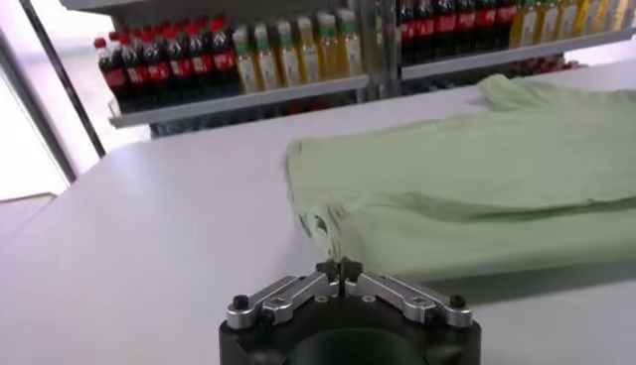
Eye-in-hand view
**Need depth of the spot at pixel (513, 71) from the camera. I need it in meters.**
About 1.404 m.

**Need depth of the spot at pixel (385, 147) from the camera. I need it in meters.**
About 0.454 m.

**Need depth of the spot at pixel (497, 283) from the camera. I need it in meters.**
About 0.266 m.

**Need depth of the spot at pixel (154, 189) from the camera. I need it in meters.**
About 0.452 m.

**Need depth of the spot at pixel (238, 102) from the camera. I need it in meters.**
About 1.117 m.

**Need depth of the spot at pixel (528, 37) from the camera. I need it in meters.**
About 1.153 m.

